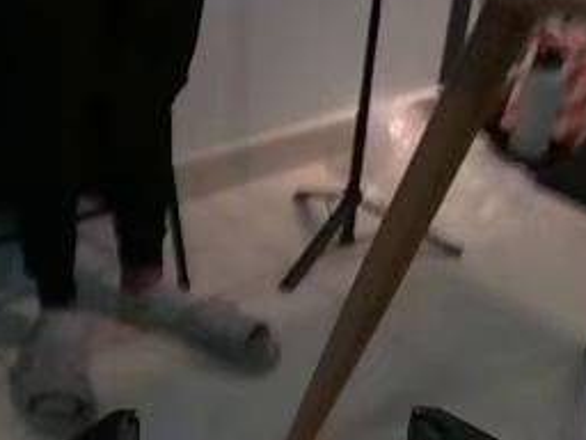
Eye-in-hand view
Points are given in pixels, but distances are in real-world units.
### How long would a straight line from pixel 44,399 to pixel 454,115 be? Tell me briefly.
Just about 2.1 feet.

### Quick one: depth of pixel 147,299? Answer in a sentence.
Pixel 147,299 sits about 4.6 feet away.

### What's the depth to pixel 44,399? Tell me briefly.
3.8 feet.

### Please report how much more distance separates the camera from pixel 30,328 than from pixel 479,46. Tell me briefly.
Roughly 1.7 feet.

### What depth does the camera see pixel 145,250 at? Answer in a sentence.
Pixel 145,250 sits about 4.5 feet away.

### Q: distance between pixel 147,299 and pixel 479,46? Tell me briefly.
approx 2.4 feet

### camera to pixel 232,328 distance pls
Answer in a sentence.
It's roughly 4.4 feet from the lens.

